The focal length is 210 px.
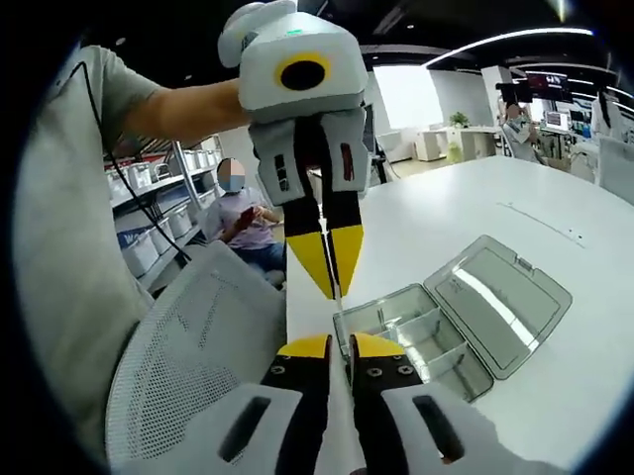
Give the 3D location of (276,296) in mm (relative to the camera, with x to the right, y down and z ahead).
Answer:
(-104, 101, 364)

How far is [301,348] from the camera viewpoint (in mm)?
88

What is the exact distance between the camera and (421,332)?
210 millimetres

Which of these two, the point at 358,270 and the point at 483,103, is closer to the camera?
the point at 358,270

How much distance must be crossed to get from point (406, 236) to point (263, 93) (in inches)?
16.04

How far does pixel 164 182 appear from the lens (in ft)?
4.324

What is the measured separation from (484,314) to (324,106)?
24.3 centimetres

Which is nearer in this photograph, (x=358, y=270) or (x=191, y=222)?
(x=358, y=270)

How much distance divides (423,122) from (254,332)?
4.927m

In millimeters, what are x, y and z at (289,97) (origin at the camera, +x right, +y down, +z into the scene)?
(-25, -84, 98)

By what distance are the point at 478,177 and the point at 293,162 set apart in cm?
79.8

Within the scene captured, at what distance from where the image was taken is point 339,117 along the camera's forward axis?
12.5 cm

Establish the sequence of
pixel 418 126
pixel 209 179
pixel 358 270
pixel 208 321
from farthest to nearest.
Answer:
pixel 418 126
pixel 209 179
pixel 358 270
pixel 208 321

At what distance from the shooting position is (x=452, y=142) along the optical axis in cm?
301.3

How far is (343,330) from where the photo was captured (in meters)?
0.233

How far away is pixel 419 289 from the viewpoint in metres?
0.240

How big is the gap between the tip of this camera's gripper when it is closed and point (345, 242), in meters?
0.055

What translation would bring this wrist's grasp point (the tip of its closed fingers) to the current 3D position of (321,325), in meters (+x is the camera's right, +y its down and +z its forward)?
(-0.029, 0.069, 0.166)

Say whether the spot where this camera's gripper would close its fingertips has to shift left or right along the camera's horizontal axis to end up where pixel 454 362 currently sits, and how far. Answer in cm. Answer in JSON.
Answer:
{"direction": "right", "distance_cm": 11.3}

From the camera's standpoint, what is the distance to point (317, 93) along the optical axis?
99 millimetres

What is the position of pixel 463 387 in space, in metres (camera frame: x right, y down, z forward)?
(0.134, 0.151, 0.145)

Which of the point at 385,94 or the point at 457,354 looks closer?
the point at 457,354

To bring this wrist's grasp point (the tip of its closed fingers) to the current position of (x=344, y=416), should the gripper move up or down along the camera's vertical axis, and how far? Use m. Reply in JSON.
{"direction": "down", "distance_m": 0.128}

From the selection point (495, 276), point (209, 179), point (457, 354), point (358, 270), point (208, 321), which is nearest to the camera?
point (457, 354)

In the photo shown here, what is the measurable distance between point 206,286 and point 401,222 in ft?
1.457

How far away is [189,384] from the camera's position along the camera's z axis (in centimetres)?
14.1

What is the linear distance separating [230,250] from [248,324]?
4.99 inches
